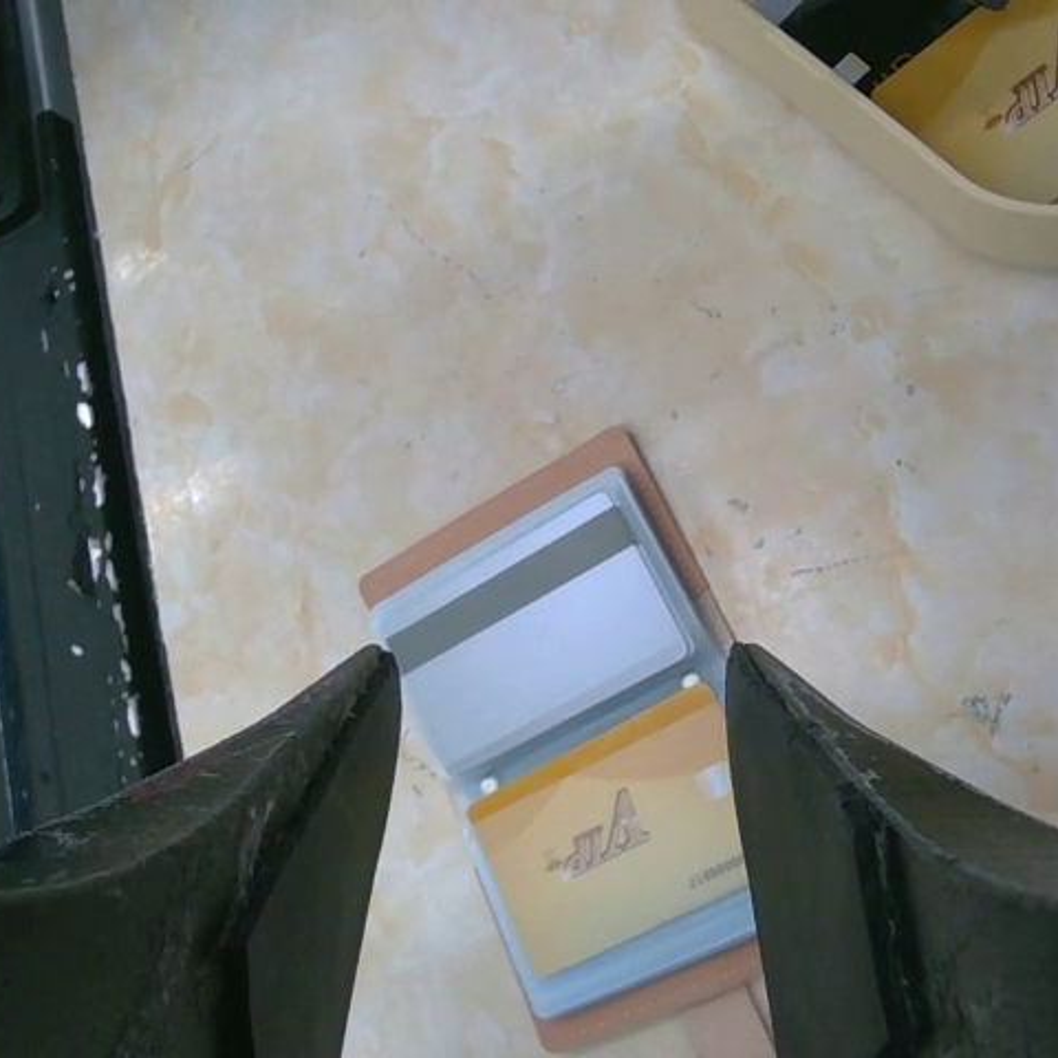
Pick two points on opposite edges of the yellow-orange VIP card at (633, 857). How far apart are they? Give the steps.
True span ≈ 5.4 cm
Edges: (582, 744), (664, 923)
Span in pixels = √((664 - 582)² + (923 - 744)²) = 197 px
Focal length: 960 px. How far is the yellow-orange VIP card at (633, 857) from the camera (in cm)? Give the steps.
Depth = focal length × true span / span in pixels = 960 × 5.4 / 197 = 26.3 cm
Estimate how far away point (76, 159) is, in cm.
41.1
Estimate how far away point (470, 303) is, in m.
0.325
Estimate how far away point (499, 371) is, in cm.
31.7
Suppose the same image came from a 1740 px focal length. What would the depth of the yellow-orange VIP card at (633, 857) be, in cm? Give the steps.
Depth = focal length × true span / span in pixels = 1740 × 5.4 / 197 = 47.7 cm
